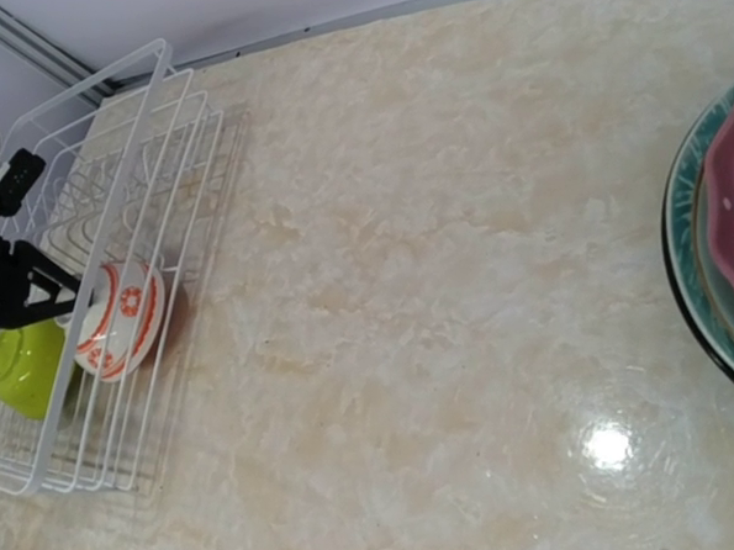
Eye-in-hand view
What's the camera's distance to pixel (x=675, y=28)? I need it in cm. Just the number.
38.3
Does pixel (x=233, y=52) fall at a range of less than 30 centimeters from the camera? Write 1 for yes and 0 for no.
0
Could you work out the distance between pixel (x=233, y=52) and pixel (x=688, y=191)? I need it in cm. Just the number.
55.8
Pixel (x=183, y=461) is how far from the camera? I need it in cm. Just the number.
47.6
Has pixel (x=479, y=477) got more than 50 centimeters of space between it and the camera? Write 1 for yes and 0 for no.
0
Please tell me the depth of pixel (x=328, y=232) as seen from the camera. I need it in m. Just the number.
0.485
